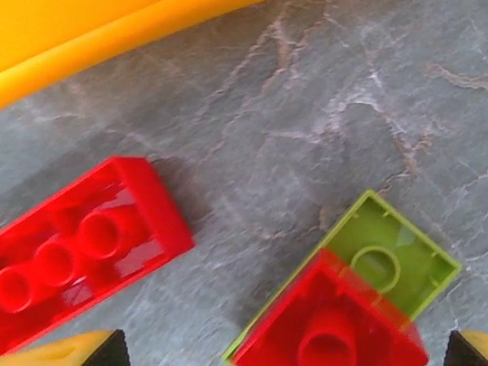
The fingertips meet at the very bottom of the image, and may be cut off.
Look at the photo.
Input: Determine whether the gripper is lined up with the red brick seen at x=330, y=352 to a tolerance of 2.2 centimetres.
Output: Yes.
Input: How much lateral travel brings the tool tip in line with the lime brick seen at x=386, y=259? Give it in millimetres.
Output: Right 27 millimetres.
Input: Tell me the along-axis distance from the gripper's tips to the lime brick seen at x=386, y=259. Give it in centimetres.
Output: 2.9 centimetres.
